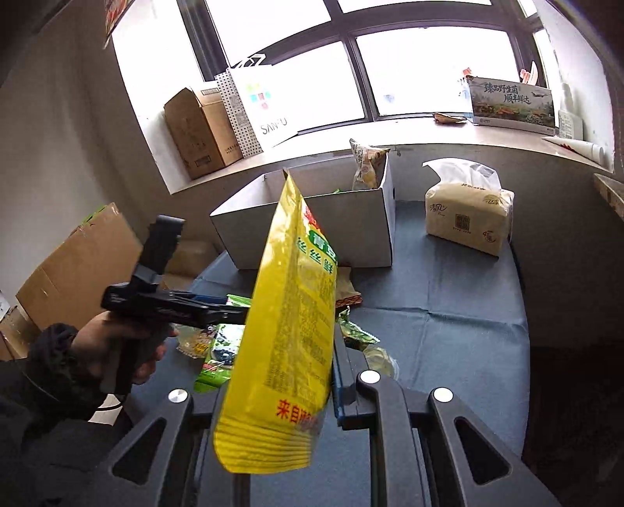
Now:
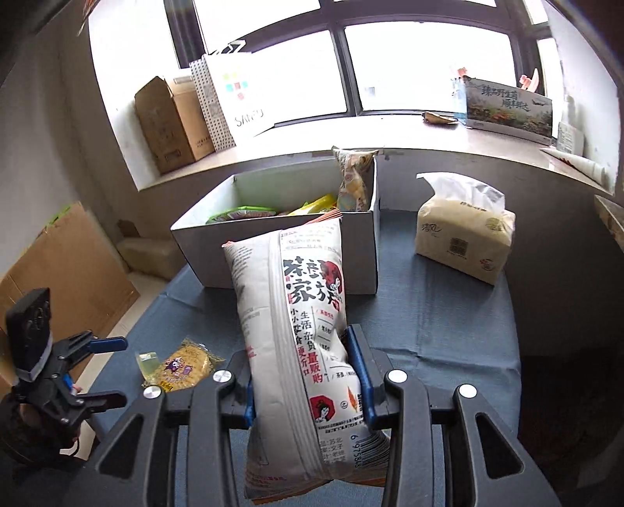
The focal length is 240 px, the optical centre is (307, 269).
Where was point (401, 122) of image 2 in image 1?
[414, 124]
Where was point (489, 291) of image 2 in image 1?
[494, 261]
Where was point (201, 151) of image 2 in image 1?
[230, 157]
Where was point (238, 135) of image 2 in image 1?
[265, 142]
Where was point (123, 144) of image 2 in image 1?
[154, 151]
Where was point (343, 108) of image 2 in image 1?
[361, 115]
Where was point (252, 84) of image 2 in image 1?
[274, 94]
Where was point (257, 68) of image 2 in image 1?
[279, 79]
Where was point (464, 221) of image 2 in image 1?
[464, 198]
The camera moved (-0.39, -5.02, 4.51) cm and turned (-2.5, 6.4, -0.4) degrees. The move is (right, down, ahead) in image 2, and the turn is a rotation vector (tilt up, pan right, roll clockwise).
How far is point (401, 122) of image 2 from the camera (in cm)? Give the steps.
Match in image 1: (414, 124)
Lens distortion: too large to triangulate
Estimated depth ≈ 56.8 cm
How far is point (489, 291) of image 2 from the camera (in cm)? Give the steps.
Match in image 1: (494, 261)
Lens distortion: too large to triangulate
Estimated depth ≈ 25.0 cm
